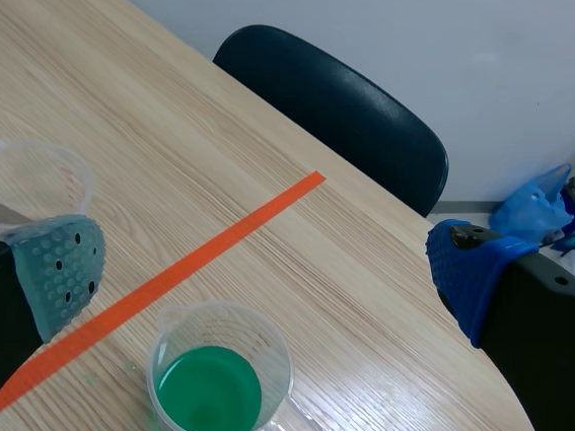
Q: Compare the point at [159, 270] with the point at [6, 347]: which one is closer to the camera?
A: point at [6, 347]
Q: Does the point at [479, 3] appear closer to the camera than the point at [252, 235] in this picture?
A: no
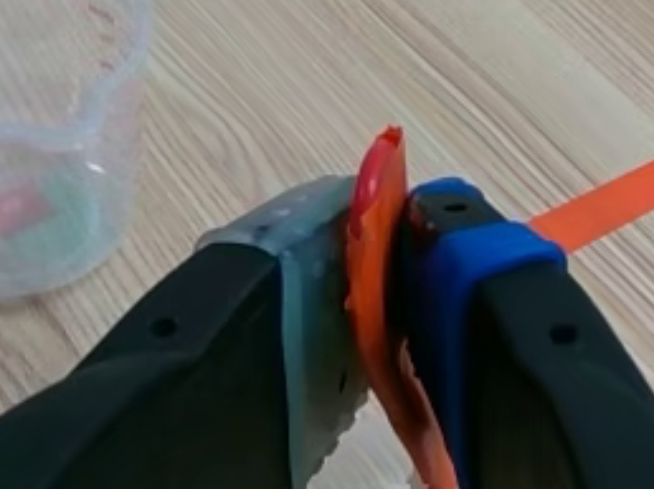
Q: Compare the point at [323, 226] with the point at [125, 259]: which one is closer to the camera?
A: point at [323, 226]
Q: Does the point at [523, 257] appear closer to the camera than the point at [49, 89] in this picture?
A: yes
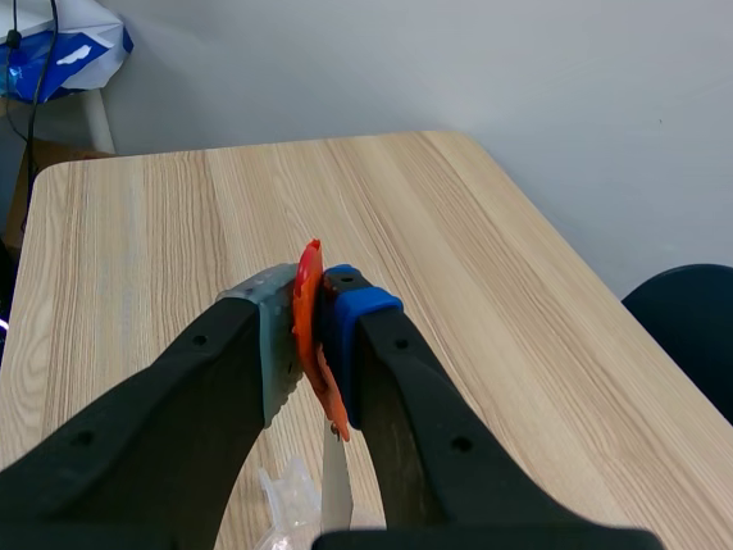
Q: Compare the point at [242, 92] with the point at [367, 490]: which one is closer to the camera?
A: point at [367, 490]
Q: Does the point at [647, 296] appear closer to the camera than the point at [349, 295] in this picture?
A: no
